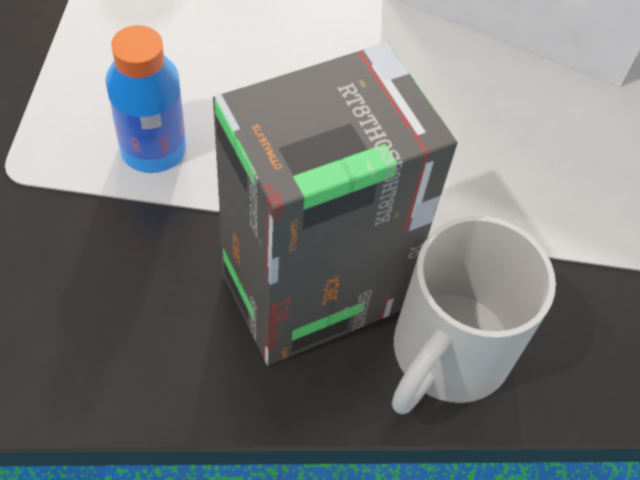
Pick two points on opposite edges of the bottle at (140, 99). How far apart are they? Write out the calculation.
Actual span ≈ 4.4 cm
Opposite edges: (110, 106), (180, 91)
Span in pixels = sqrt((180 - 110)^2 + (106 - 91)^2) = 72 px
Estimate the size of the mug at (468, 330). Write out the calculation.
Actual span ≈ 11.1 cm
Opposite edges: (447, 400), (503, 221)
Span in pixels = sqrt((503 - 447)^2 + (400 - 221)^2) = 188 px
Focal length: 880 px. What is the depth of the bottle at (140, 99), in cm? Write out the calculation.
Depth = focal length * actual span / span in pixels = 880 * 4.4 / 72 = 53.8 cm
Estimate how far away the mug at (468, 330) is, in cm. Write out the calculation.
Depth = focal length * actual span / span in pixels = 880 * 11.1 / 188 = 52.0 cm
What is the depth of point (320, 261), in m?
0.436
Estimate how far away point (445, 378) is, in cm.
49.0
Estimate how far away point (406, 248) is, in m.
0.470
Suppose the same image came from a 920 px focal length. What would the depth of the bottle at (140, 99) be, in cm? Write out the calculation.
Depth = focal length * actual span / span in pixels = 920 * 4.4 / 72 = 56.2 cm
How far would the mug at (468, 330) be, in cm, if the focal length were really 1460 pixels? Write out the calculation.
Depth = focal length * actual span / span in pixels = 1460 * 11.1 / 188 = 86.2 cm
